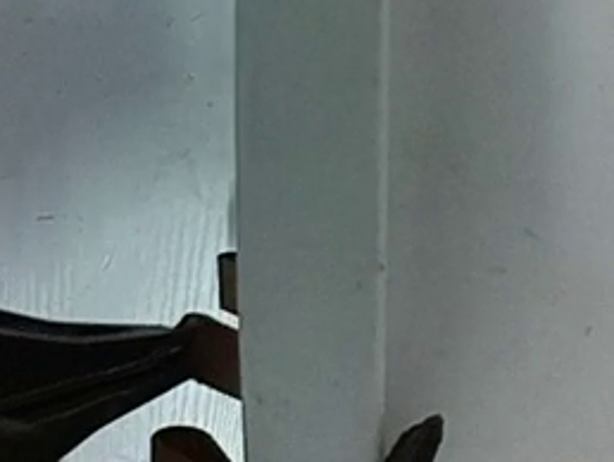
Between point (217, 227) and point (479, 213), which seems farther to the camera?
point (217, 227)

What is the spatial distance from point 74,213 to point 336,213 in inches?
10.43

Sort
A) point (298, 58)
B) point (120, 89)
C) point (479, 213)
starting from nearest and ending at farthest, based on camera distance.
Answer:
point (298, 58), point (479, 213), point (120, 89)

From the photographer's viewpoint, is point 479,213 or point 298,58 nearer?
point 298,58

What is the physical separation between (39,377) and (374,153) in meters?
0.133

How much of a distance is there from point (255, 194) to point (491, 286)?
40 mm

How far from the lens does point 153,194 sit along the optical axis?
0.332m

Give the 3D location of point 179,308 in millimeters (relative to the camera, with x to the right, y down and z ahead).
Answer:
(-54, 33, 342)

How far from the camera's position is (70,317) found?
0.342m

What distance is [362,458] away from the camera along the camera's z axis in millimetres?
91

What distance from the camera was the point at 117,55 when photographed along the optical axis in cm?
32.0

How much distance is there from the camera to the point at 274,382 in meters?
0.090

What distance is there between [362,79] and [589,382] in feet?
0.195

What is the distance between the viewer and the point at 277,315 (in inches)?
3.52

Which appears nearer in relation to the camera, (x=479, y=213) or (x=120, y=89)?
(x=479, y=213)

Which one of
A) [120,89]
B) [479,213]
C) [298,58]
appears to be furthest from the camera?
[120,89]

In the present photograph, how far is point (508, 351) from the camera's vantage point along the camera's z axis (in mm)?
112

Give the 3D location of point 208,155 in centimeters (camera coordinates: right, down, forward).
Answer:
(-4.0, -3.0, 32.9)

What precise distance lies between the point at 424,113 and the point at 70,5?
0.820 ft

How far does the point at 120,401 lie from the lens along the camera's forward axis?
0.202m

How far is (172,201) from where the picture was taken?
13.11 inches

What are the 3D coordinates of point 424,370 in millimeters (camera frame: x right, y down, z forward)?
(16, 19, 111)
